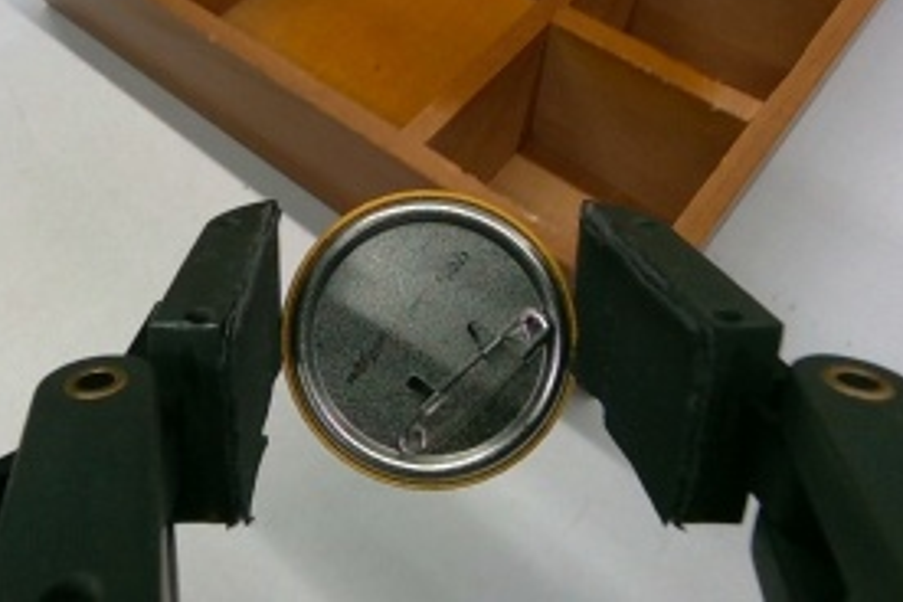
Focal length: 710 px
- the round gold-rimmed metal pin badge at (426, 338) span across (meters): 0.04
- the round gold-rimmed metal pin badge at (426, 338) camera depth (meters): 0.09
